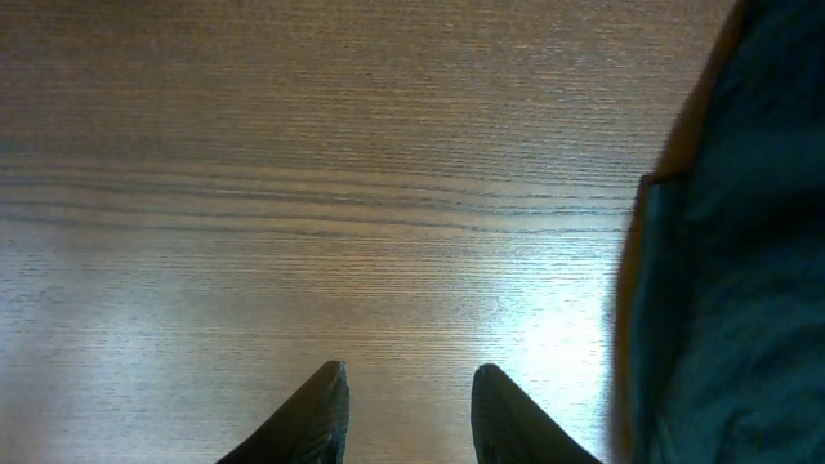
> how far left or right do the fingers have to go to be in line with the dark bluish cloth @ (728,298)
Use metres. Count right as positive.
0.156
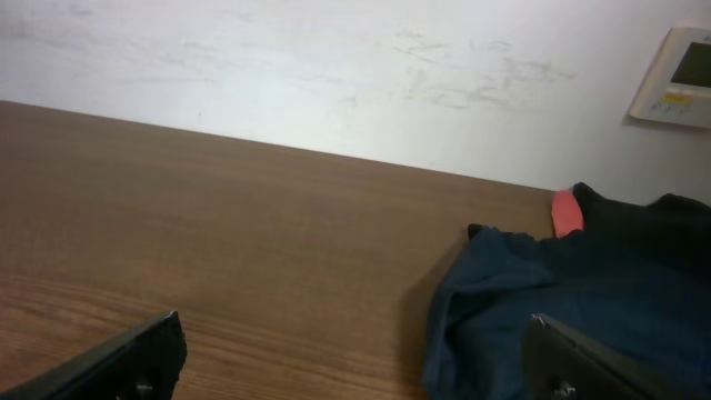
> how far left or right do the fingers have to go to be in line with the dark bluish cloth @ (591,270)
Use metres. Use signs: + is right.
0.261
